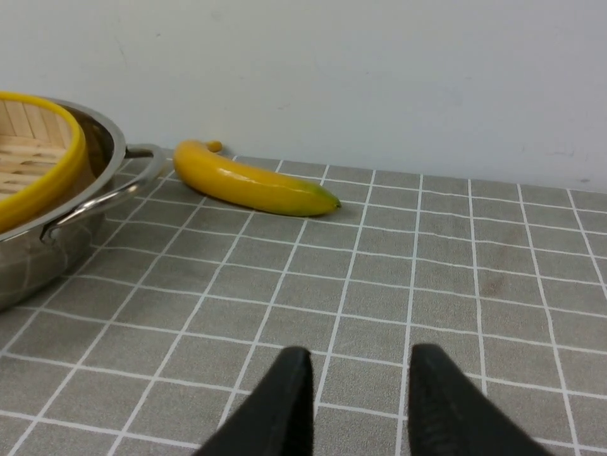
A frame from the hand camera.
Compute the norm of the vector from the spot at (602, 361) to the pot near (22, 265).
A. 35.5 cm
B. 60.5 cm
A. 35.5 cm

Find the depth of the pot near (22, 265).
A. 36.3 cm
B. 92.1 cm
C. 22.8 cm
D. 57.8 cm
A. 36.3 cm

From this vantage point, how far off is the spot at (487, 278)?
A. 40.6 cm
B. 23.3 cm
A. 40.6 cm

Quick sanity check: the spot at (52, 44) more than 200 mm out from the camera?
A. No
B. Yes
B. Yes

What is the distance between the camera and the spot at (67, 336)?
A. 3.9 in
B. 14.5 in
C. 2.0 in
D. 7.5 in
B. 14.5 in

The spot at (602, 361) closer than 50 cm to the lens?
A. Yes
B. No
A. Yes

